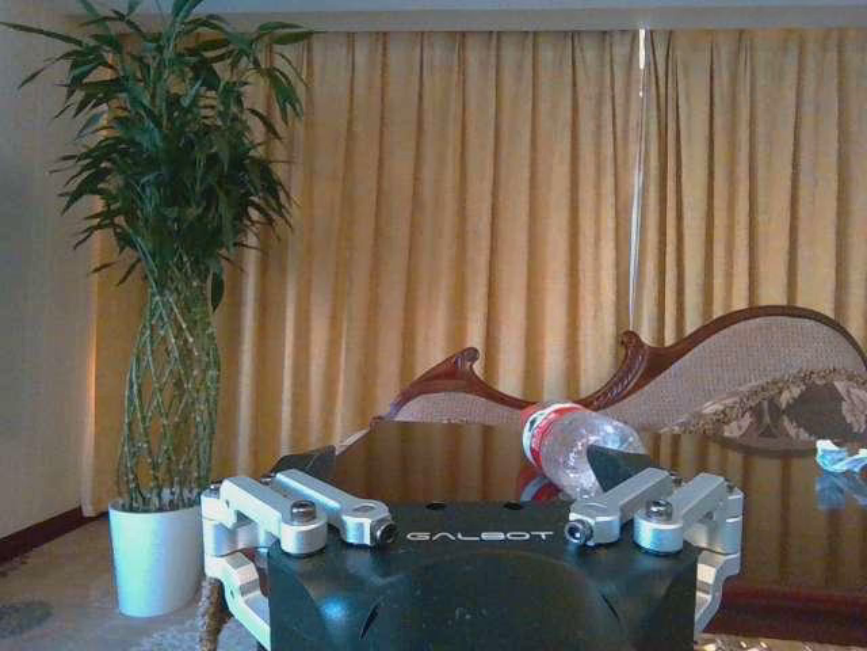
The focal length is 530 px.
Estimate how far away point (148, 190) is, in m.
1.690
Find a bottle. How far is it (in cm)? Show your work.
Position in the image: (561, 430)
Endpoints: (542, 472), (600, 415)
Size in the image = √((600 − 542)² + (472 − 415)²) = 81 px
Real size ≈ 6.7 cm
Distance = focal length × real size / size in the image = 530 × 6.7 / 81 = 43.8 cm
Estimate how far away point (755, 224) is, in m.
2.358
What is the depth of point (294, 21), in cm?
235.6
